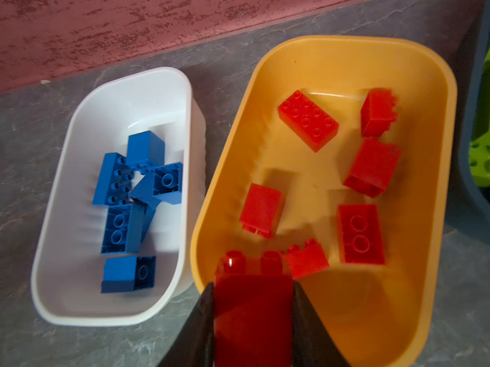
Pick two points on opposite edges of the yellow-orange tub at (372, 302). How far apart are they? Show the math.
Physical span ≈ 16.4 cm
Edge pixels: (211, 182), (443, 211)
Apparent span = sqrt((443 - 211)^2 + (211 - 182)^2) = 234 px
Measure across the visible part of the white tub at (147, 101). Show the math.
Physical span ≈ 24.5 cm
Edge pixels: (105, 325), (140, 73)
Apparent span = sqrt((140 - 105)^2 + (325 - 73)^2) = 254 px
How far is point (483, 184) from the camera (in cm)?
17.7
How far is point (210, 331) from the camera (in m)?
0.08
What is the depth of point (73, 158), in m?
0.25
